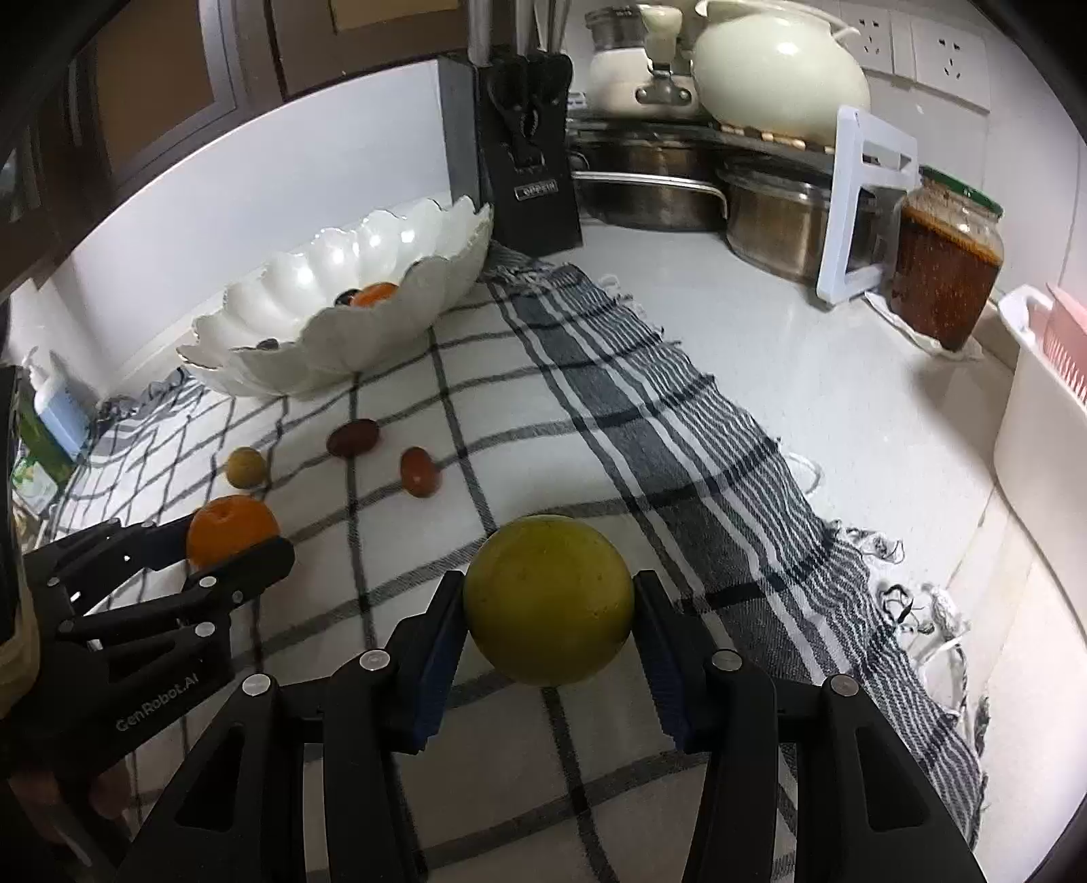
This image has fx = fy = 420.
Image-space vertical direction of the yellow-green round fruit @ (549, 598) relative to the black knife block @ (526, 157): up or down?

down

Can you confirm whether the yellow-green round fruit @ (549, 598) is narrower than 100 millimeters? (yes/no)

yes

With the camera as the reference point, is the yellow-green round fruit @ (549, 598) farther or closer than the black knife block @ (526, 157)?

closer

